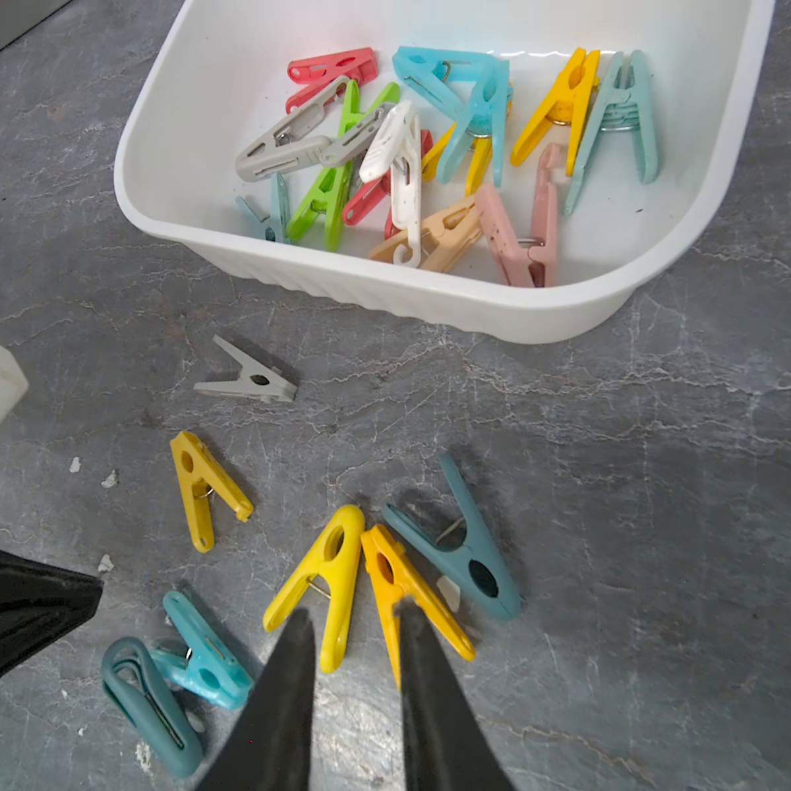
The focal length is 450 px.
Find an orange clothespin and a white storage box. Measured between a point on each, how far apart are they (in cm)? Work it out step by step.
Orange clothespin: at (397, 581), depth ≈ 17.2 cm
White storage box: at (217, 89), depth ≈ 24.6 cm
Offset in the image plane ≈ 24.0 cm
Depth offset = 24.6 - 17.2 = 7.4 cm
Straight-line distance = √(offset in the image plane² + depth offset²) = √(24.0² + 7.4²) = 25.1 cm
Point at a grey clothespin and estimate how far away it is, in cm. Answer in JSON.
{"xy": [261, 383], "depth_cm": 22.5}
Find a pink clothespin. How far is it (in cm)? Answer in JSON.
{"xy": [529, 265], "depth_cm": 18.1}
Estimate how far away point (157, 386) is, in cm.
25.6
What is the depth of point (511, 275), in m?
0.18
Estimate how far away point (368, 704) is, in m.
0.18
